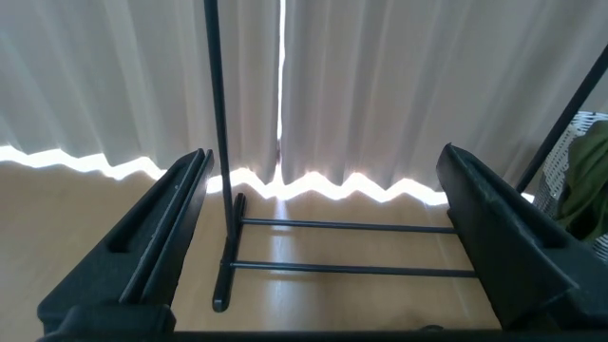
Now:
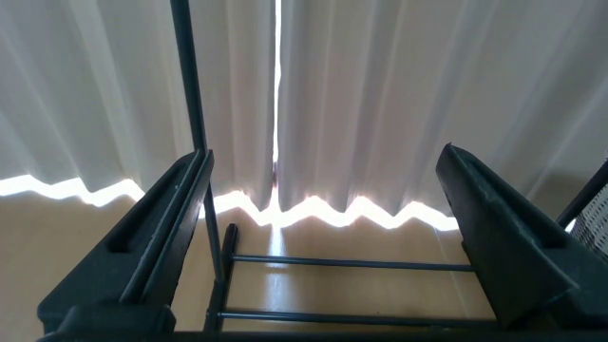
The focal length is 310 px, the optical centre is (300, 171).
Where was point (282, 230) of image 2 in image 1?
[285, 201]
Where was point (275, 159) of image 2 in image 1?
[279, 140]
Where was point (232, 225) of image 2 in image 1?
[240, 194]
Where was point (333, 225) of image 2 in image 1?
[331, 198]
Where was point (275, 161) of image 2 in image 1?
[278, 142]
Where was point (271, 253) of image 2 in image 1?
[276, 217]
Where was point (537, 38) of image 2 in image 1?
[505, 26]
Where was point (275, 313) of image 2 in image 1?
[281, 264]
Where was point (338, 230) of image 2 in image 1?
[336, 202]
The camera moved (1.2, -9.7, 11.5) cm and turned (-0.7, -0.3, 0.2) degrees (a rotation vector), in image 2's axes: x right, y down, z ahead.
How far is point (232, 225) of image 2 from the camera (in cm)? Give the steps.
In image 1: (240, 194)
Lens distortion: small
Without the rotation = (240, 194) rotated by (0.7, 0.3, -0.2) degrees = (242, 190)
Disparity in y = 190 - 225 = -35 px
Pixels from centre = 190 - 171 = 19 px
Depth = (focal length * move down - pixels from centre * move ahead) / disparity = (310 * (-9.7) - 19 * 11.5) / (-35) = (-3007 - 218.5) / (-35) = -3225.5 / (-35) = 92.2 cm
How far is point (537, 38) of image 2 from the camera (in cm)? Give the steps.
In image 1: (505, 26)
Lens distortion: small
Without the rotation = (505, 26) rotated by (0.7, 0.3, -0.2) degrees = (508, 20)
Disparity in x = 508 - 537 = -29 px
Pixels from centre = 508 - 300 = 208 px
Depth = (focal length * move right - pixels from centre * move ahead) / disparity = (310 * 1.2 - 208 * 11.5) / (-29) = (372 - 2392) / (-29) = -2020 / (-29) = 69.7 cm
